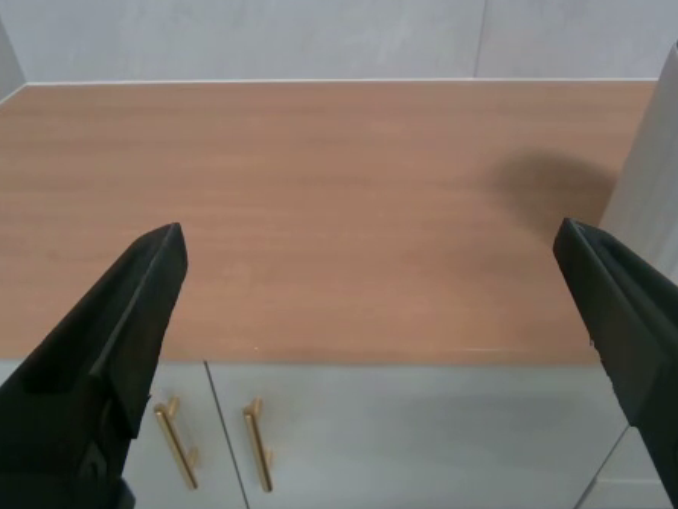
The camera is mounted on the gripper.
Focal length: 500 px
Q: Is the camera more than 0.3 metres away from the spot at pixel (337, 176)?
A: Yep
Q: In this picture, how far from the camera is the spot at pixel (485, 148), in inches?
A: 26.3 inches
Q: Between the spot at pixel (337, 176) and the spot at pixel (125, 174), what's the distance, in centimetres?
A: 26.8 centimetres
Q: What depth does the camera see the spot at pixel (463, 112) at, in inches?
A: 30.1 inches
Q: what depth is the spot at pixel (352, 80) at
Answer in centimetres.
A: 86.7 centimetres
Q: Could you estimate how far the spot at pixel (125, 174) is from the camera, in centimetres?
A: 62.0 centimetres
